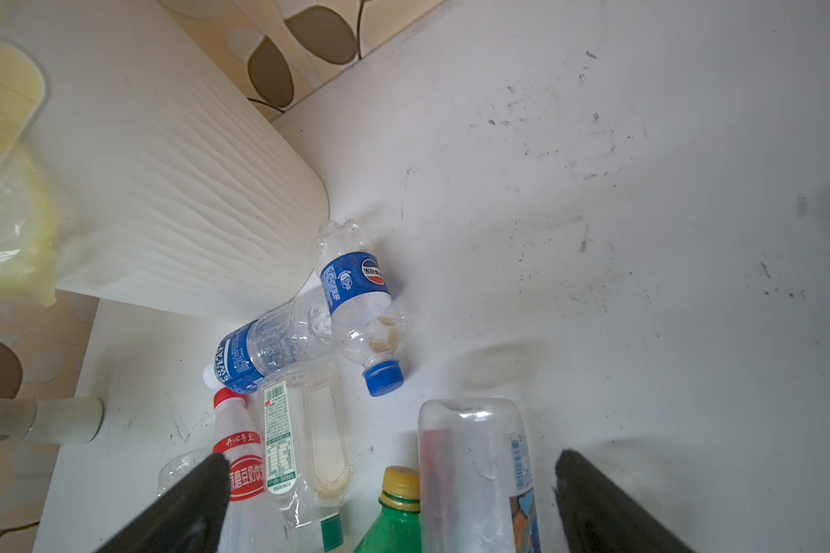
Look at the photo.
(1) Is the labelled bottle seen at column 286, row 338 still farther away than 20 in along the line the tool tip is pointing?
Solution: No.
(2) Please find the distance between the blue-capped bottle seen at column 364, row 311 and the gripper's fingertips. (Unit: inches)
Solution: The gap is 7.1 in.
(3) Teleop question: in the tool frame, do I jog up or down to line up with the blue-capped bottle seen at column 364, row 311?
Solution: Move down.
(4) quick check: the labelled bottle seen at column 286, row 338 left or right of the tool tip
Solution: Easy: left.
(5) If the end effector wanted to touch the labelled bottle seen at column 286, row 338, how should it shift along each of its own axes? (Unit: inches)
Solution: Shift 3.8 in to the left, 3.2 in down and 7.2 in forward.
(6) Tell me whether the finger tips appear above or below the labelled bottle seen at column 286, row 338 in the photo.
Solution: The finger tips appear below the labelled bottle seen at column 286, row 338 in the photo.
